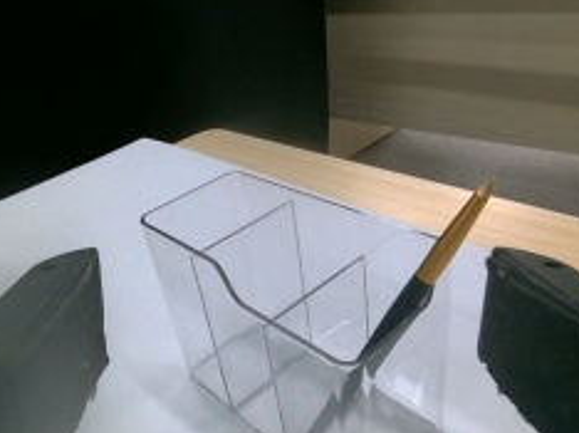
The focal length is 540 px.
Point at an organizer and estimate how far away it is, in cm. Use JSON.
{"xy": [285, 268], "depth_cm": 26.6}
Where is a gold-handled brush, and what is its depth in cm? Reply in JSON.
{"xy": [416, 293], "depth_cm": 18.3}
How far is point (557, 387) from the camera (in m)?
0.080
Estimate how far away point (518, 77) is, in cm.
132.1
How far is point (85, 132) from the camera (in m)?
1.084
